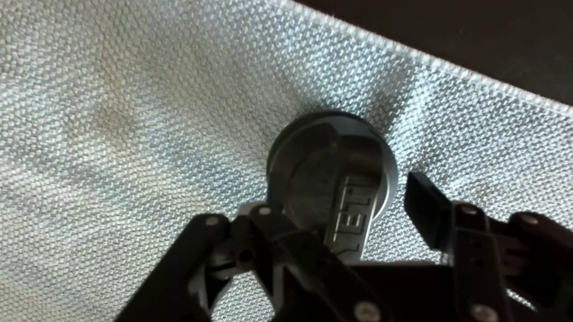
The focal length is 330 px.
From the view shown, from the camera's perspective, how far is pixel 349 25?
0.672 ft

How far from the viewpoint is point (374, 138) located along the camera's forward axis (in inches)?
6.10

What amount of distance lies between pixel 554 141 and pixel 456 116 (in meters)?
0.079

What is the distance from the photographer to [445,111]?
22.7cm

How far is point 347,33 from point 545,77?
0.464 feet

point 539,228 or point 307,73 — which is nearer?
point 539,228

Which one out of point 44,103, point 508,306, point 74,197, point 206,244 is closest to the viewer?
point 508,306

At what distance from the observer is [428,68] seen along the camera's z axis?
21.6 centimetres

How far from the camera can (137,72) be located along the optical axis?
20.3 centimetres

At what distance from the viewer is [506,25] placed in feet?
0.693

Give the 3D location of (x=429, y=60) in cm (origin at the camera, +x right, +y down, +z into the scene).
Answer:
(9.2, -6.7, 21.4)

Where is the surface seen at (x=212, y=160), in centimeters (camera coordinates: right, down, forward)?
(-5.2, -0.1, 22.6)

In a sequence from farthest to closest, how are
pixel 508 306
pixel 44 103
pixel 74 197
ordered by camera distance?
pixel 74 197 > pixel 44 103 > pixel 508 306

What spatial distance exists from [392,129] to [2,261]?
0.972ft

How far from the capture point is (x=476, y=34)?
0.212 metres

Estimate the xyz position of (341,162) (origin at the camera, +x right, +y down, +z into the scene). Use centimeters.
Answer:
(2.5, 0.0, 15.1)

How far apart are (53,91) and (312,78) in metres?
0.162

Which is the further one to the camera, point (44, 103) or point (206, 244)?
point (44, 103)

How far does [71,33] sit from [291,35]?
13.0 cm

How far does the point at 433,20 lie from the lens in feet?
0.680

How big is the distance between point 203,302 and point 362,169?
8.6 centimetres

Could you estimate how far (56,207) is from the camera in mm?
231
